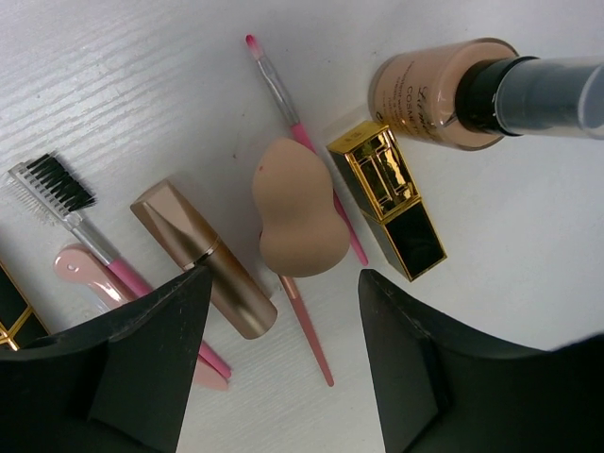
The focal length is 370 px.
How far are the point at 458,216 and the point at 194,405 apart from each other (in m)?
0.17

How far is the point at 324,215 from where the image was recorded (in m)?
0.14

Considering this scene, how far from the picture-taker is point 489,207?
20.3 centimetres

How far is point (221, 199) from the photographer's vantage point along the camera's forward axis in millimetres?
162

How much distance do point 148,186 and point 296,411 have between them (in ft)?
0.50

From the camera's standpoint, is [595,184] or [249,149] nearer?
[249,149]

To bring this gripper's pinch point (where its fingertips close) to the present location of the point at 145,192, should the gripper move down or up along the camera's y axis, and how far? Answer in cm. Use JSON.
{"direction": "up", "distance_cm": 3.3}

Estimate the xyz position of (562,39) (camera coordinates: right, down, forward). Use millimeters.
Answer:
(130, -95, 180)

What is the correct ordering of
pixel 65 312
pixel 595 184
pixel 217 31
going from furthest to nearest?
pixel 595 184 > pixel 65 312 > pixel 217 31

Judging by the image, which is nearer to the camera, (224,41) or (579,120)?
(579,120)

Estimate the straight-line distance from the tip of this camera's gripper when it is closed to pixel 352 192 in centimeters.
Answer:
5.2

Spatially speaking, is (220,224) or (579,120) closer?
(579,120)

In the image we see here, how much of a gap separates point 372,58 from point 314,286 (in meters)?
0.11

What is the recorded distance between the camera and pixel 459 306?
222 mm

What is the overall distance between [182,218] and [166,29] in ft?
0.23

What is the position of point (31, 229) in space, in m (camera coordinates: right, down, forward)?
(-0.107, -0.001, 0.146)

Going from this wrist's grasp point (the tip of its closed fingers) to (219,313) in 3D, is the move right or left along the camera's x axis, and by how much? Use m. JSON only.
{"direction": "left", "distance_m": 0.033}

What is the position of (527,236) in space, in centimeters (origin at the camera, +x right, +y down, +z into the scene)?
(13.6, 0.2, 21.8)

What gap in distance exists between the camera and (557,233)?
0.22 meters

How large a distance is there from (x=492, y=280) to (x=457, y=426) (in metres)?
0.18

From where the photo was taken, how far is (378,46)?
0.517 ft

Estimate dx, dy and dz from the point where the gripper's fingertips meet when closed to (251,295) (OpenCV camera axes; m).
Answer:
(-0.015, 0.011, 0.014)

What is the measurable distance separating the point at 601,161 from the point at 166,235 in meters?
0.24

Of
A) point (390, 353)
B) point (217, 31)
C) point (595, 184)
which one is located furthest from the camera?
point (595, 184)

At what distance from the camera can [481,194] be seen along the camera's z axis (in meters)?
0.20

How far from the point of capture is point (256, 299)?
0.543 ft

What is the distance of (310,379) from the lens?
0.692ft
